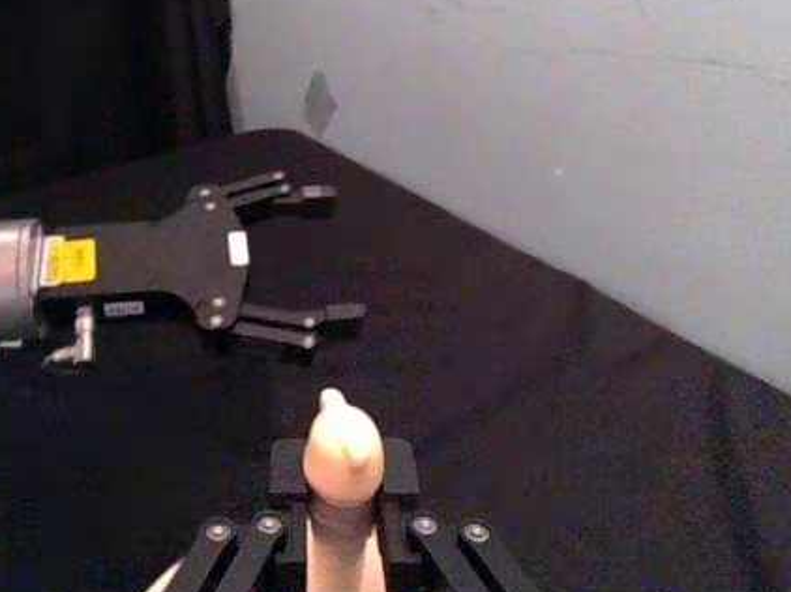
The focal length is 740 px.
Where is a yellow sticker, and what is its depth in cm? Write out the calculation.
Location: (72, 263)
Endpoints: (45, 262), (96, 262)
Span in pixels = 96 - 45 = 51 px
Real span: about 2.3 cm
Depth = focal length * real span / span in pixels = 740 * 2.3 / 51 = 33.4 cm
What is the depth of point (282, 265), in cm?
60.0
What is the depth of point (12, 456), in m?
0.421
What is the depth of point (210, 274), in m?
0.342
